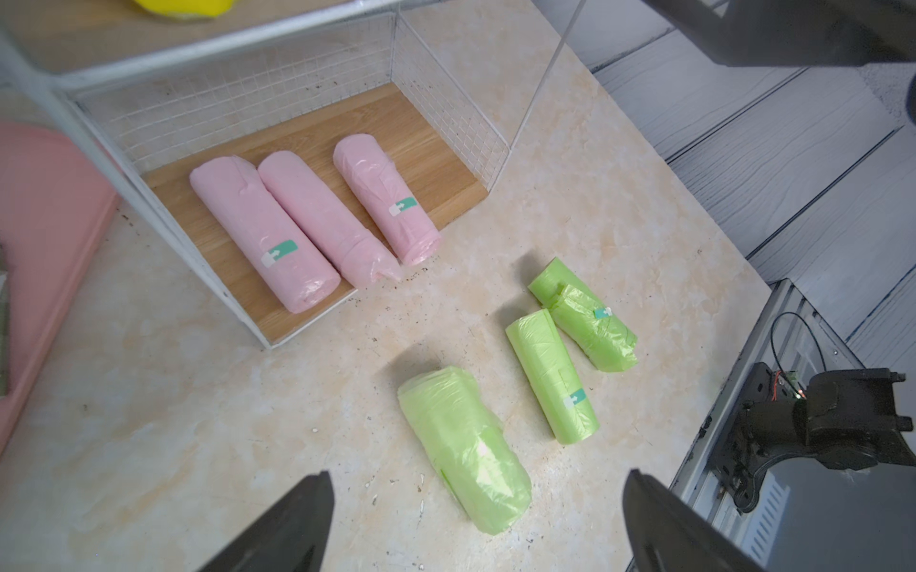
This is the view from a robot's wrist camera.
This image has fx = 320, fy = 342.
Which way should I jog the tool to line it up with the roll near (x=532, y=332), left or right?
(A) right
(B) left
A
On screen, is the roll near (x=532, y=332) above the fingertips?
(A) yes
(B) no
A
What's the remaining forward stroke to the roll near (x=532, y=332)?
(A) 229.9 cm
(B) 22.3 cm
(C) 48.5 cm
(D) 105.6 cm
B
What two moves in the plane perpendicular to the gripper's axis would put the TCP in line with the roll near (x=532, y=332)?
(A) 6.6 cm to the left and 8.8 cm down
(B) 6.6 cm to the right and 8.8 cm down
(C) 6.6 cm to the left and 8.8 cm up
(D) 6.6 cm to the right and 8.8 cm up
B
